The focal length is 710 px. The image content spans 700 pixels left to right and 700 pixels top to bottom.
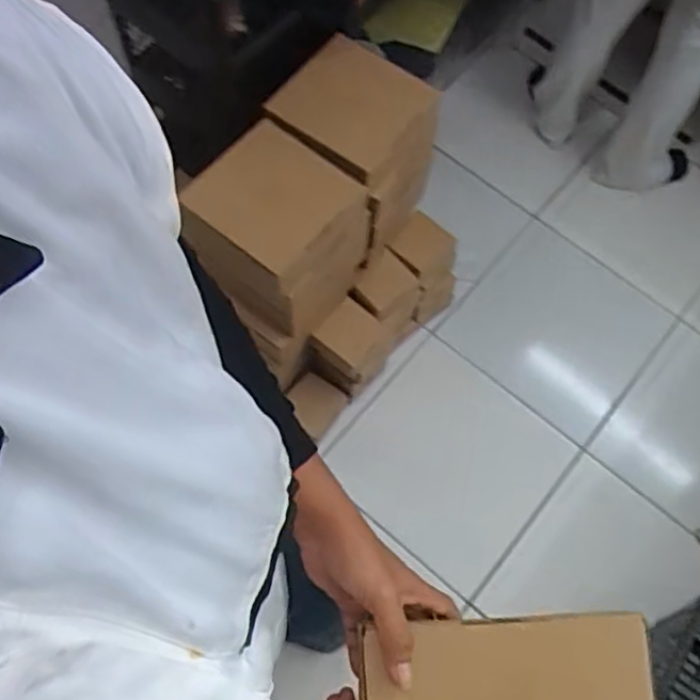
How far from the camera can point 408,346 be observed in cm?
154.5

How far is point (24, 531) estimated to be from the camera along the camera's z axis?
0.752 feet

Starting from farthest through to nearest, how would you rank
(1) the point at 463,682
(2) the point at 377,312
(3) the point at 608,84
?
(3) the point at 608,84 > (2) the point at 377,312 > (1) the point at 463,682

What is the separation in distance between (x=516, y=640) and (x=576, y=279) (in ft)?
4.166

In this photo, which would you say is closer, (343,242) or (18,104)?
(18,104)

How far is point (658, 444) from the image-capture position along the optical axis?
5.467ft

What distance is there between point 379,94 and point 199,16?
286 millimetres

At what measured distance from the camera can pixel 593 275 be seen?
1654mm

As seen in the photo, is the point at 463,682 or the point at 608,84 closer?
the point at 463,682

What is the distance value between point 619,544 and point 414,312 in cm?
65.5

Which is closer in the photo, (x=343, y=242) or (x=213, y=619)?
(x=213, y=619)

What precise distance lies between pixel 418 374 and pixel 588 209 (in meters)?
0.615

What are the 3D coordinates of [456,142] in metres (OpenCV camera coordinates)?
(0.266, -0.519, 1.774)

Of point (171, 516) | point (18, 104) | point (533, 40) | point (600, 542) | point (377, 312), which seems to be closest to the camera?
point (18, 104)

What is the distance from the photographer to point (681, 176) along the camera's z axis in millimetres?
1733

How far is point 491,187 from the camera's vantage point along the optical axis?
5.698 feet

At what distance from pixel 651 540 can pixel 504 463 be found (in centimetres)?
35.8

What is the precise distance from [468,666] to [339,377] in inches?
36.52

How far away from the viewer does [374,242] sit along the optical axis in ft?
4.295

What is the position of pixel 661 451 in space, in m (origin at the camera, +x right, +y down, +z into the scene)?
(0.730, 0.239, 1.664)

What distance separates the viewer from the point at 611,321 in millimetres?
1596

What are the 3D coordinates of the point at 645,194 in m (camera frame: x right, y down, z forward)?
(0.709, -0.373, 1.703)

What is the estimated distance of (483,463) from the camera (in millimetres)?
1408
